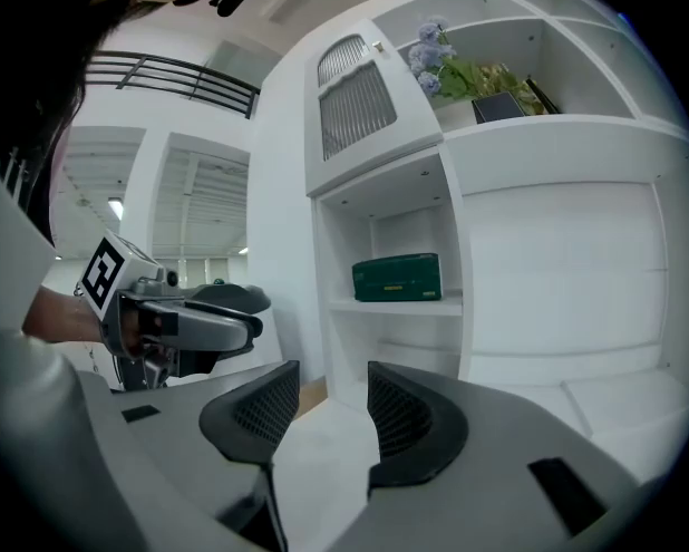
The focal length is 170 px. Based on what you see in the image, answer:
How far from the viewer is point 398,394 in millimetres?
67

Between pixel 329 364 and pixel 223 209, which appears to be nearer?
pixel 329 364

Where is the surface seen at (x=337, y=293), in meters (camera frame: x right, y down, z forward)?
(-0.017, 0.042, 0.392)

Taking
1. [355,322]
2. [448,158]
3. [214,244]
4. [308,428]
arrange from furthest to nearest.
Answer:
[214,244]
[355,322]
[308,428]
[448,158]

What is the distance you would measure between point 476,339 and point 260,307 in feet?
2.50

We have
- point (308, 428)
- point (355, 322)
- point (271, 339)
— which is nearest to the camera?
point (308, 428)

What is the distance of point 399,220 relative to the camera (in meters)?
0.50

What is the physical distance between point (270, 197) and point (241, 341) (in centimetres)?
115.6

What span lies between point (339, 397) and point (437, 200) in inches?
22.13

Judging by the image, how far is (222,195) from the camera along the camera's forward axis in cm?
224.9

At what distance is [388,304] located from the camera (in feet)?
0.93

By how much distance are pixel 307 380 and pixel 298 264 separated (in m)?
0.64

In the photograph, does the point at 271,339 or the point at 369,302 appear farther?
the point at 271,339

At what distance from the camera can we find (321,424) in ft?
0.97

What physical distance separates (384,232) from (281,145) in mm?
1018

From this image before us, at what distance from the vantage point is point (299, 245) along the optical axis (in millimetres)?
830

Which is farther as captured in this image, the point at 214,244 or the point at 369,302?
the point at 214,244

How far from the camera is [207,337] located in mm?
102

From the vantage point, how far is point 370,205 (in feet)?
1.36

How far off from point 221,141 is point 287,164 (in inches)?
37.87

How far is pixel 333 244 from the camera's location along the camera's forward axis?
0.39 metres

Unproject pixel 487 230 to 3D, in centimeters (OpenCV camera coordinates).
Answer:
(37.2, -11.9, 35.7)

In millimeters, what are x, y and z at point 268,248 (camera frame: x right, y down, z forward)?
(-506, -187, 1051)
